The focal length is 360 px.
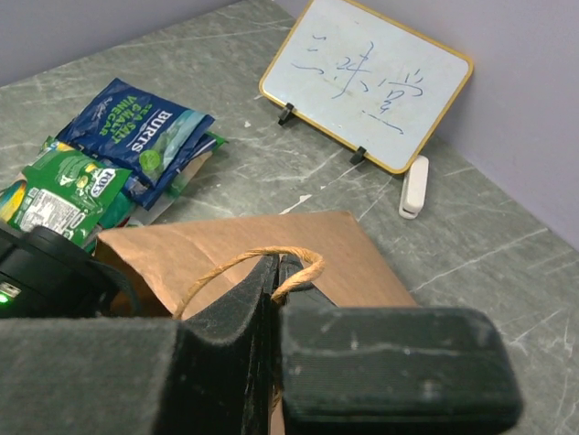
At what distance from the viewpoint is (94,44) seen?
717mm

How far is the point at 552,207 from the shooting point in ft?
1.807

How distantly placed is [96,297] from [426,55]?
569mm

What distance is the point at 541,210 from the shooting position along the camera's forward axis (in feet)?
1.858

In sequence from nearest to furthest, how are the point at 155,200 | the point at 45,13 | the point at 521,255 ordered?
the point at 155,200 < the point at 521,255 < the point at 45,13

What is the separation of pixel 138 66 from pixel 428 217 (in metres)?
0.599

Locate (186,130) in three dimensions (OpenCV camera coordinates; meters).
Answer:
(-0.150, -0.126, 0.522)

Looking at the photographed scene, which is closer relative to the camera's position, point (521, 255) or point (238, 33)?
point (521, 255)

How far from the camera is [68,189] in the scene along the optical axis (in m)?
0.467

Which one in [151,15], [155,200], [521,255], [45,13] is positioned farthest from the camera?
[151,15]

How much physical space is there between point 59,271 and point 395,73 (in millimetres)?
548

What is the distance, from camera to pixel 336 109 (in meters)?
0.597

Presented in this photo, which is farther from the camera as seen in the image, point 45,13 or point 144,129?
point 45,13

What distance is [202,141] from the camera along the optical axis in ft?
1.736

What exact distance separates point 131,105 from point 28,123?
0.204 meters

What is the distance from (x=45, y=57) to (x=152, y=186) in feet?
1.358

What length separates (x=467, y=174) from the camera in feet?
1.998

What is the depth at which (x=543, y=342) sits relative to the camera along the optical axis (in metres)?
0.477

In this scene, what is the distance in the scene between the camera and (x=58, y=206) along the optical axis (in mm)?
457

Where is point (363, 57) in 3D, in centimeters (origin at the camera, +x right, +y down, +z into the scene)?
(12.3, -26.5, 58.9)

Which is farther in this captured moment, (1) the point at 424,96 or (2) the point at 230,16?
(2) the point at 230,16

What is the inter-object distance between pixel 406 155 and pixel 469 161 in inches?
5.69

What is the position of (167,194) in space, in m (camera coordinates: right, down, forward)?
(-0.182, -0.034, 0.540)
